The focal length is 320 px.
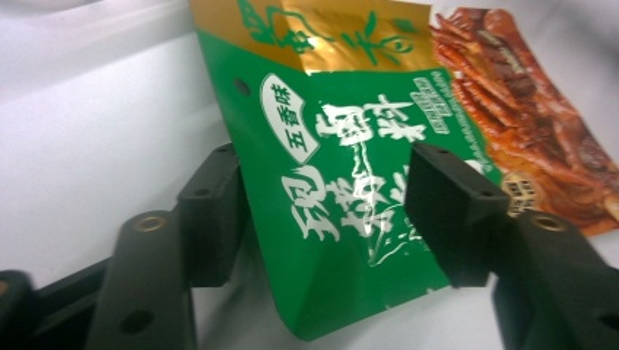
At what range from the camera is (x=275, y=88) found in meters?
0.13

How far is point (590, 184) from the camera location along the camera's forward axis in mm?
166

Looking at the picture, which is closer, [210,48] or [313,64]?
[210,48]

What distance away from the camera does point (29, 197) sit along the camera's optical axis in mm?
91

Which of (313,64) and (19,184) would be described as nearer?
(19,184)

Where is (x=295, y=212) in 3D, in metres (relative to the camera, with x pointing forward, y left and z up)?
(0.104, 0.005, -0.012)

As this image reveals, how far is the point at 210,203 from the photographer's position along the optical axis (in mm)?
71

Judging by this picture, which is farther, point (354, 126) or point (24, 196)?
point (354, 126)

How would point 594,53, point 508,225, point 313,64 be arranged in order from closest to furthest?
point 508,225, point 313,64, point 594,53

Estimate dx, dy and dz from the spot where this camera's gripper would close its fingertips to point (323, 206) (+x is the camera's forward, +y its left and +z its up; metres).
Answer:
(0.003, 0.005, -0.009)

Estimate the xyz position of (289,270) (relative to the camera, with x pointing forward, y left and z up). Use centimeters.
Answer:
(9.8, 0.6, -2.9)

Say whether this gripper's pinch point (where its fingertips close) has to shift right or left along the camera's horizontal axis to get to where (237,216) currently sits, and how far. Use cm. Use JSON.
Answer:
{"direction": "left", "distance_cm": 2.9}

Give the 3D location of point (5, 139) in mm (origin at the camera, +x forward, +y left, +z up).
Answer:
(96, 93, 11)

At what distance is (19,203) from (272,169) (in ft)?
0.24

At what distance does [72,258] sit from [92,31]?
89mm

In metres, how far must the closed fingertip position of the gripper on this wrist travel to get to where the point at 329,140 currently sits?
0.03

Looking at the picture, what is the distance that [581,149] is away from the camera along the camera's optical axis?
0.577 ft

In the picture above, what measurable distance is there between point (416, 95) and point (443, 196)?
90 millimetres

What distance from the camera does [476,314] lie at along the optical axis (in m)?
0.12

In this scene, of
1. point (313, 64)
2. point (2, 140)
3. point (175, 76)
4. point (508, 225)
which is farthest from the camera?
point (313, 64)

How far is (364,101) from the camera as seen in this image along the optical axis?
14.7 centimetres

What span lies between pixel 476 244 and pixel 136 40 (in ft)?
0.47

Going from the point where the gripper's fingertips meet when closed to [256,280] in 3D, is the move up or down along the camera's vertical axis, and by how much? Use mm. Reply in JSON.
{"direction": "down", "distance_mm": 32}

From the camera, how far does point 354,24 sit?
6.83 inches

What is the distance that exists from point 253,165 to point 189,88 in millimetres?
54

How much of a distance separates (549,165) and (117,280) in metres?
0.19

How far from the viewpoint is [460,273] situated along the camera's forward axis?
78mm
